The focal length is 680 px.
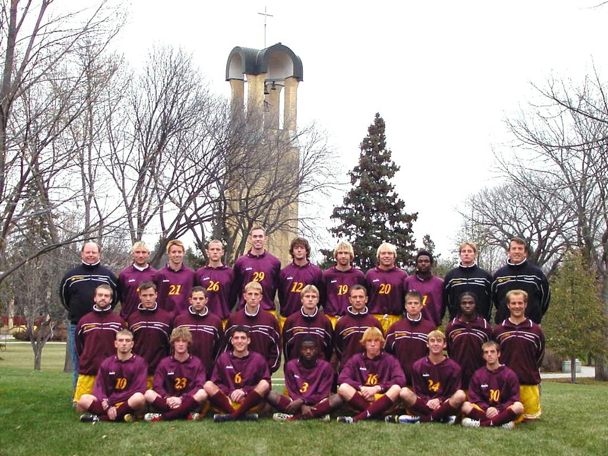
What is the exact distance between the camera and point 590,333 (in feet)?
79.3

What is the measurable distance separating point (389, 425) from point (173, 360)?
2.70 m

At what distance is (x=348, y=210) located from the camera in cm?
3669

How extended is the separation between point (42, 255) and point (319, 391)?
19.5m

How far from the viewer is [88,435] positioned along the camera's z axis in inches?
286

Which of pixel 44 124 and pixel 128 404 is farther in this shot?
pixel 44 124

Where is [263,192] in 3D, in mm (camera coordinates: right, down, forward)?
(-1683, -1474, 28078)

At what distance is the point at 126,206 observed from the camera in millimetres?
16578

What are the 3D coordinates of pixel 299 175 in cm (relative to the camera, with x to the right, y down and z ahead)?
(-17, -227, 2966)

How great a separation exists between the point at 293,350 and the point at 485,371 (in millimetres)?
2394

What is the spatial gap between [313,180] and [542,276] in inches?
875

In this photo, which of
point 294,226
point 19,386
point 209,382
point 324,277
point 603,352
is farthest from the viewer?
point 294,226

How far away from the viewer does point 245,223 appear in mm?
30578

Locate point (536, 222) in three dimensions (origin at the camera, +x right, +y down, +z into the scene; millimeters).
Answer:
(11402, -259, 33406)

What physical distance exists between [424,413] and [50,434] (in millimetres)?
4222

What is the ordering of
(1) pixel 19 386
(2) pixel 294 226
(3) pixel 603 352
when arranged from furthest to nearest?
(2) pixel 294 226
(3) pixel 603 352
(1) pixel 19 386

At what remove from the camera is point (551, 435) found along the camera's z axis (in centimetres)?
750

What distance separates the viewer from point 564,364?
113 ft

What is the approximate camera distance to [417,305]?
8492 millimetres

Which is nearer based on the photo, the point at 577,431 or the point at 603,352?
the point at 577,431

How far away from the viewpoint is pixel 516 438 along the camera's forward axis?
7.20m

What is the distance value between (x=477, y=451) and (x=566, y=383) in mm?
19481

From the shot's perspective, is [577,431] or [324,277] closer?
[577,431]
